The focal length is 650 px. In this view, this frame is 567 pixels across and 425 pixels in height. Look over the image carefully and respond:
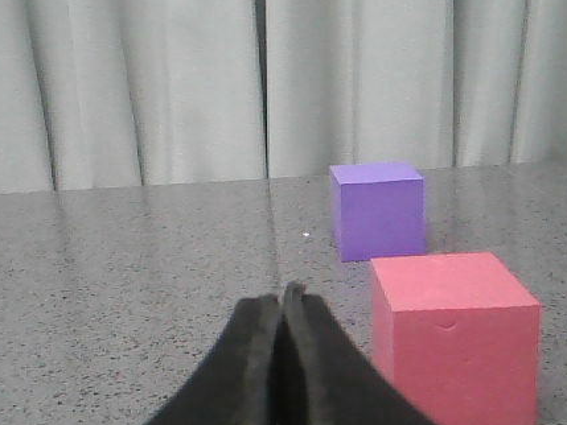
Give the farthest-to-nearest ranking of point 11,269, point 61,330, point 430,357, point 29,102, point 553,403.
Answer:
point 29,102 → point 11,269 → point 61,330 → point 553,403 → point 430,357

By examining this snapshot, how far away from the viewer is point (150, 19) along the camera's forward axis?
27.20 inches

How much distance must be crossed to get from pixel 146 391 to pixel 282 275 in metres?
0.154

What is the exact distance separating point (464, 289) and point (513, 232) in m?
0.268

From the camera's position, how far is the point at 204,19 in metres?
0.683

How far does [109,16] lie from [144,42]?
0.149 feet

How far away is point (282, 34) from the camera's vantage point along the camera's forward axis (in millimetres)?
681

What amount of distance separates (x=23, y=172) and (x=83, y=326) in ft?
1.200

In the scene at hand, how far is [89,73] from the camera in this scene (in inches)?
26.84

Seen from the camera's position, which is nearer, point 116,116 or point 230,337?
point 230,337

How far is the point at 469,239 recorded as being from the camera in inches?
20.19

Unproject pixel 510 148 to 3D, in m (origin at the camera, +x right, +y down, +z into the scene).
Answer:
(0.257, -0.073, 0.739)

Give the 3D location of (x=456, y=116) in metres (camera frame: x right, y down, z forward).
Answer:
(0.194, -0.108, 0.730)

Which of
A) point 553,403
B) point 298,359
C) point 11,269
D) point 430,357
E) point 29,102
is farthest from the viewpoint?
point 29,102

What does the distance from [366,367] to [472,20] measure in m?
0.681

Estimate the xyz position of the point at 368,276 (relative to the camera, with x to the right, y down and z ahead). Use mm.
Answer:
(58, 44, 450)

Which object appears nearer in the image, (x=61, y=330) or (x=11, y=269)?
(x=61, y=330)

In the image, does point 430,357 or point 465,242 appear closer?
point 430,357

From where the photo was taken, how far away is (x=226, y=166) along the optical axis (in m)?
0.725

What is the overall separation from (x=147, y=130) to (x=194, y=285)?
0.317 metres

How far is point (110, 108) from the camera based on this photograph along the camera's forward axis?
0.695 meters

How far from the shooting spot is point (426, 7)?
0.675 metres

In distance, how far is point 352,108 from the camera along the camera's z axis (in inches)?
28.59
